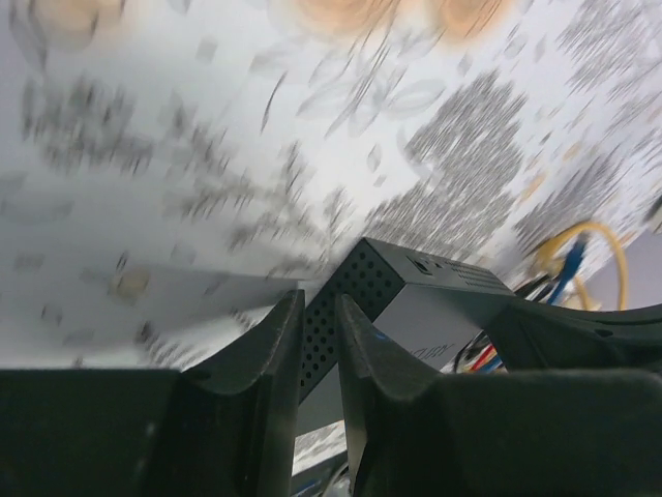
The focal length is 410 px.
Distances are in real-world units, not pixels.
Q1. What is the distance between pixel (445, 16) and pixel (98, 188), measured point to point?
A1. approx 3.6 inches

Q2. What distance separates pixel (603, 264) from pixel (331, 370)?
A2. roughly 24.3 inches

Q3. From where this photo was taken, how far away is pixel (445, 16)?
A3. Around 4.0 inches.

